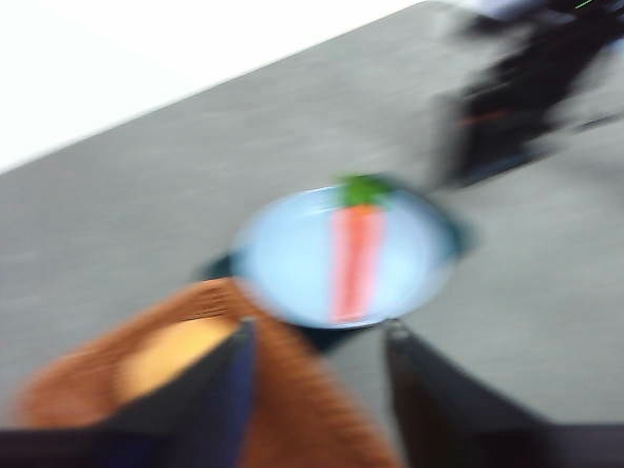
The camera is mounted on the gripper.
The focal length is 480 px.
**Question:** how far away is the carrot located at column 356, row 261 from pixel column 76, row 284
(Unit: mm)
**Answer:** 302

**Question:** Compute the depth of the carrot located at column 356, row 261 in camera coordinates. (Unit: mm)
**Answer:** 507

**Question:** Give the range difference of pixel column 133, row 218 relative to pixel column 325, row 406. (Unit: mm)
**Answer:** 251

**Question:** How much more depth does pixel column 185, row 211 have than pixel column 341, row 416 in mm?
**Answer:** 264

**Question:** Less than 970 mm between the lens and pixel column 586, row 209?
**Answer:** yes

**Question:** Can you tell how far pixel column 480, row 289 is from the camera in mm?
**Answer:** 474

